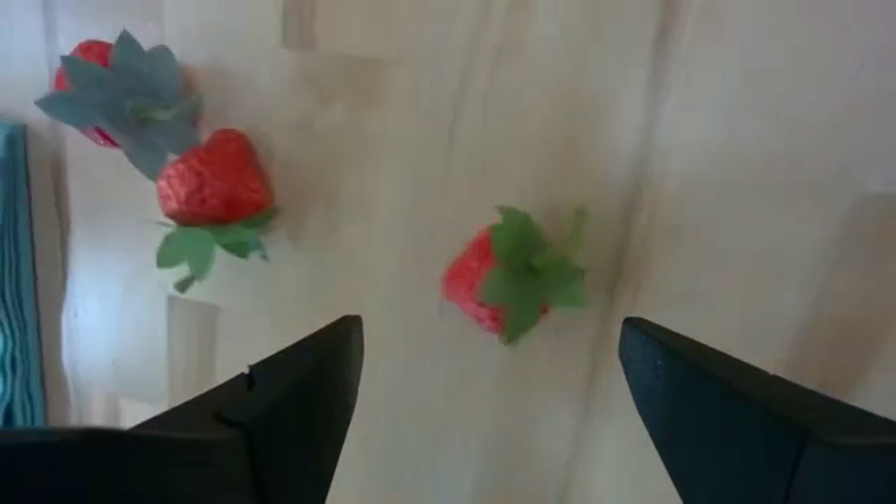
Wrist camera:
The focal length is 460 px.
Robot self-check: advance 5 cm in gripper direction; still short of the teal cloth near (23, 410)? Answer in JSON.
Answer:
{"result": true}
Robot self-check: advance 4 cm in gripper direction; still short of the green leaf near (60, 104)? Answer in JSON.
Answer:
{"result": true}
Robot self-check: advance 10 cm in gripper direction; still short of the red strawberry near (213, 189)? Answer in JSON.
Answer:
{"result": false}
